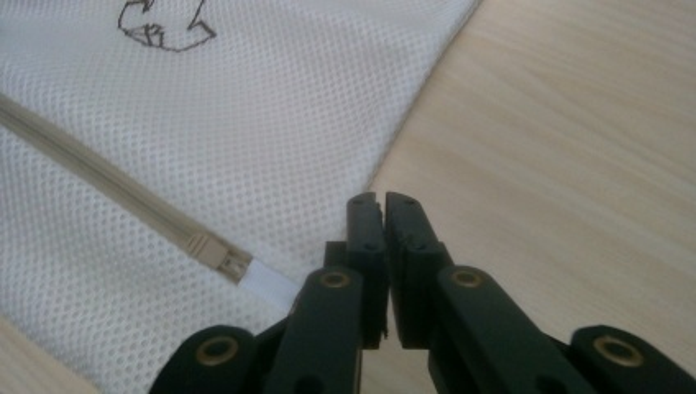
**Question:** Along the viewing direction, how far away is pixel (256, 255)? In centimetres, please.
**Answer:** 15.2 cm

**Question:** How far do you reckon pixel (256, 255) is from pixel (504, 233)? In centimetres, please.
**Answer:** 10.8 cm

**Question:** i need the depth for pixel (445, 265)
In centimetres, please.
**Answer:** 7.4 cm

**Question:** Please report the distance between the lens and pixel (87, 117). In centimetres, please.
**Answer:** 17.5 cm

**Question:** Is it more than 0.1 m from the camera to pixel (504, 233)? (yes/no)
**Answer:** yes

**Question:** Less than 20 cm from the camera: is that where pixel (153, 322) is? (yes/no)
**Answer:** yes

